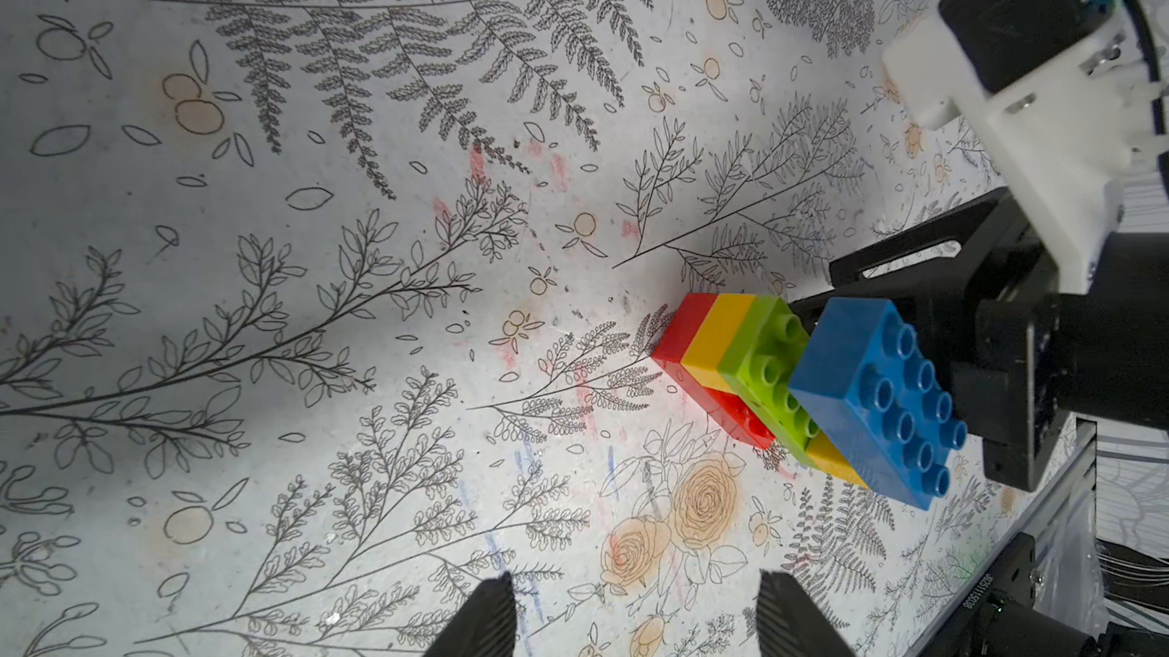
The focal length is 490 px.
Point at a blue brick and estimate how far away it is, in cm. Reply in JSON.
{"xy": [863, 383], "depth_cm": 13.1}
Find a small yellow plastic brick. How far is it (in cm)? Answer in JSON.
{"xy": [729, 311], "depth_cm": 17.9}
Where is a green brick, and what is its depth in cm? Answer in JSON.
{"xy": [762, 357], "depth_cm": 16.0}
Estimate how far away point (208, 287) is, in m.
0.120
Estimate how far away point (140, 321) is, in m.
0.114
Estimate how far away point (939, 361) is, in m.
0.160
